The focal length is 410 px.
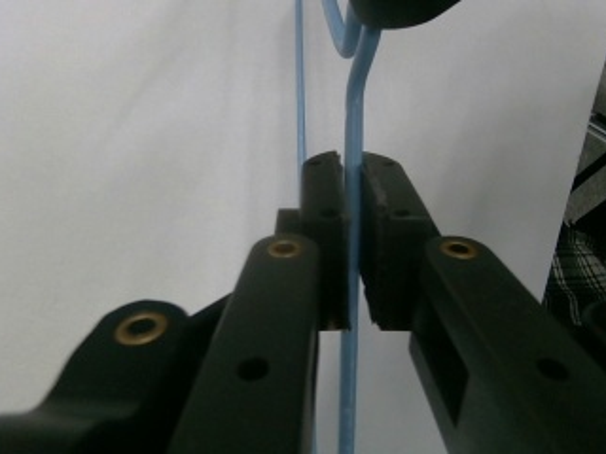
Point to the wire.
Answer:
[356, 104]

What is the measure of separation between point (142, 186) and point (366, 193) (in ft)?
0.54

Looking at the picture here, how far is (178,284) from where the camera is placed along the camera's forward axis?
0.21m

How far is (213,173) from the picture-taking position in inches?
9.41

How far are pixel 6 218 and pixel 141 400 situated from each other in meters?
0.21

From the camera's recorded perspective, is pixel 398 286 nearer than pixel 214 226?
Yes

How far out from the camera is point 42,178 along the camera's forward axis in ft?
0.72

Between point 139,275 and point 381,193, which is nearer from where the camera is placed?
point 381,193

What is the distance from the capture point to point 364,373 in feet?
0.71

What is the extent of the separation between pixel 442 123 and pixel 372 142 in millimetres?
59

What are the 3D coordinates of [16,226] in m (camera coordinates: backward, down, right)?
(-0.210, 0.000, -0.142)

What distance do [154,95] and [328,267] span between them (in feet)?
0.67

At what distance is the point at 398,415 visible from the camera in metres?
0.21

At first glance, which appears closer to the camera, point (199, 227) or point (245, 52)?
point (199, 227)

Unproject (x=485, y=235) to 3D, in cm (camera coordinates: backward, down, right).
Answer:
(-26.2, 0.6, 11.9)

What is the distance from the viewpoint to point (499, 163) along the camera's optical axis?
28.4 centimetres

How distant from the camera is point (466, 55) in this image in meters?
0.31

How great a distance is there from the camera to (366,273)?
0.10 metres
